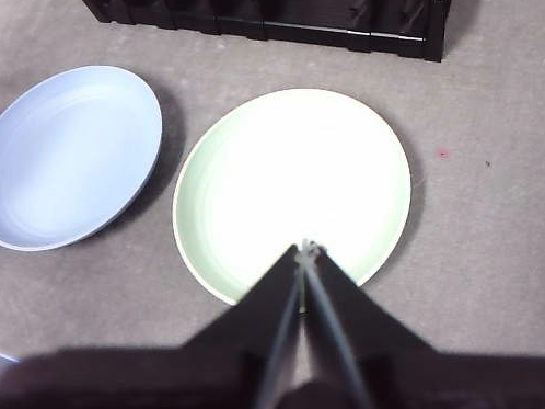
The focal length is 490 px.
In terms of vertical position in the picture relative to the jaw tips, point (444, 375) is further down.
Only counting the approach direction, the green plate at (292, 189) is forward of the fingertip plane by 27.8cm.
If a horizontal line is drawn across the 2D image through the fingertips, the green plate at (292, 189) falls above it.
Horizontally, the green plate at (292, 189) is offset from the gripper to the left.
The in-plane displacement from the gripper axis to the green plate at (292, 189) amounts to 1.4cm left and 10.8cm down.
